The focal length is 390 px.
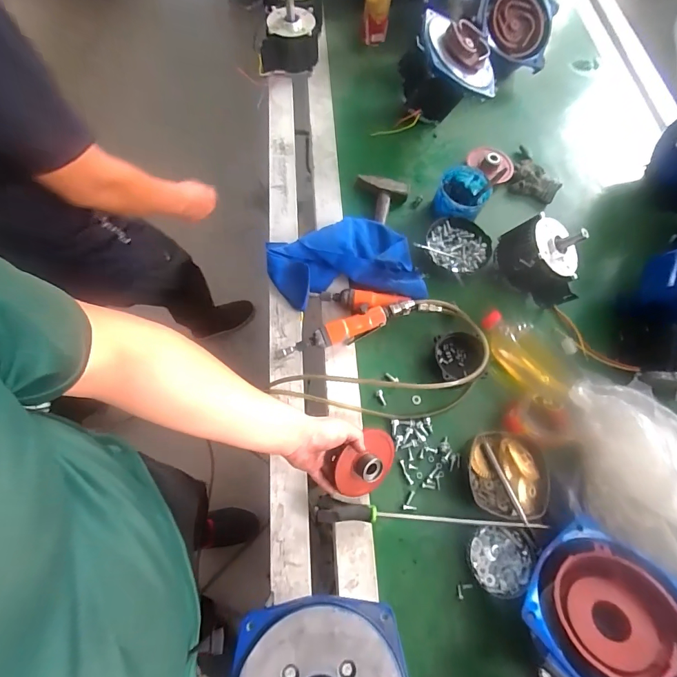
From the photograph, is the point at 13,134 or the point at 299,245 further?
the point at 299,245

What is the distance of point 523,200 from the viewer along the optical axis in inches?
37.61

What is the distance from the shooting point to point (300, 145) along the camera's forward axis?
1.53 metres

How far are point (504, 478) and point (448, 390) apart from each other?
174mm

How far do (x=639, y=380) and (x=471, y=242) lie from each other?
0.42 meters

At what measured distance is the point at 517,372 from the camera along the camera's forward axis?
755 millimetres

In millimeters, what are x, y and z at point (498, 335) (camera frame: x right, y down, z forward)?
(319, -7, 769)

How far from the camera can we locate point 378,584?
631 millimetres

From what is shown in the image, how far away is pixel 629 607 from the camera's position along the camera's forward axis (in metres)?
0.55

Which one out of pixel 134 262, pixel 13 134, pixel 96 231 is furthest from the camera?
pixel 134 262

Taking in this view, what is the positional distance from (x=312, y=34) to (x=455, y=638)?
1327 millimetres

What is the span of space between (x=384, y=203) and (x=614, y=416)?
60.3 cm

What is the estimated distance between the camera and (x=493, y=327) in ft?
2.52

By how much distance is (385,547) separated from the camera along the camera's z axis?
2.112ft

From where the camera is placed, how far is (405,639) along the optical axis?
2.003ft

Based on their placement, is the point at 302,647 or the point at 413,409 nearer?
the point at 302,647

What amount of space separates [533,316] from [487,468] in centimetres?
36.3

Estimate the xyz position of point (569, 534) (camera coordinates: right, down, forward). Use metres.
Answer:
(0.357, 0.302, 0.605)

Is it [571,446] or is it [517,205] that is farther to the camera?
[517,205]

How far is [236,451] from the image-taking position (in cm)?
129.3

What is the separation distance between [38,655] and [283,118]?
1101mm

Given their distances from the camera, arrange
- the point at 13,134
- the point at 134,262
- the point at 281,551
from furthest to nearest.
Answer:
the point at 134,262 → the point at 281,551 → the point at 13,134

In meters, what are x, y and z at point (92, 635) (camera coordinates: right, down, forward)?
(-0.164, 0.198, 0.270)
